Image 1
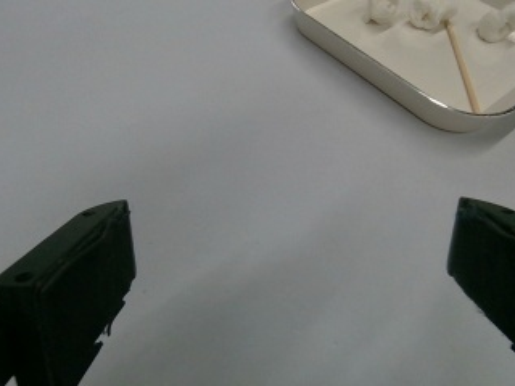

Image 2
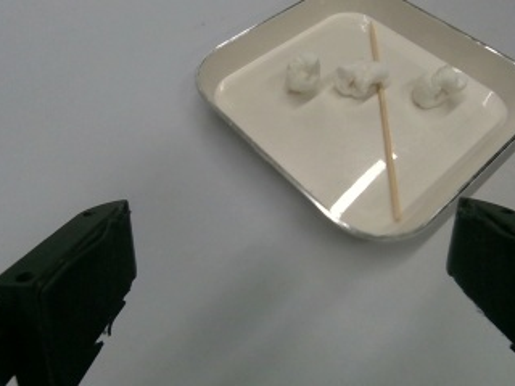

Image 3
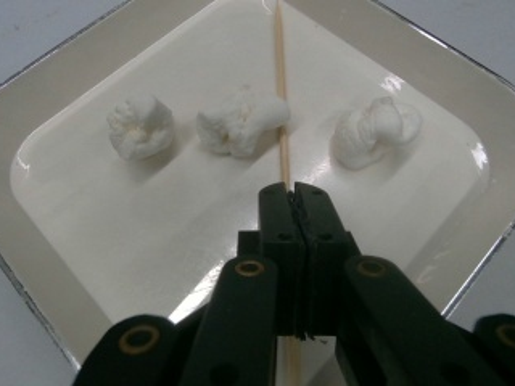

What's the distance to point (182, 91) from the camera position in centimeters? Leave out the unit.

13.7

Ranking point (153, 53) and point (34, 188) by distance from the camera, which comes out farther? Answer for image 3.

point (153, 53)

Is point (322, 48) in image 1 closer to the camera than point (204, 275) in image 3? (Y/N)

N

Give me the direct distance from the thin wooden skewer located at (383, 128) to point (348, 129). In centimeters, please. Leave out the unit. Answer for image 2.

2.0

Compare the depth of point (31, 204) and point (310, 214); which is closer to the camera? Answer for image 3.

point (310, 214)

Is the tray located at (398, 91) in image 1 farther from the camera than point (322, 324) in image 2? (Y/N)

Y

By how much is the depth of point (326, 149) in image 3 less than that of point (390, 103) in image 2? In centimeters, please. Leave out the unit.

8.0

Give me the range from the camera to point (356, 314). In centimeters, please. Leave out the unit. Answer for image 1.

13.0

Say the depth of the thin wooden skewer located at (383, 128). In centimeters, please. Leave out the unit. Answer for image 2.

19.6

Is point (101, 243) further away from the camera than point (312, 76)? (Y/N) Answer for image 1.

N

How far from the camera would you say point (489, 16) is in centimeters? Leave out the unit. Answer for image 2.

25.0

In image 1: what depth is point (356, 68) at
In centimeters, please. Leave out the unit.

20.1

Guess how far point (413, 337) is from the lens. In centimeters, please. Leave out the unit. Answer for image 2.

14.5

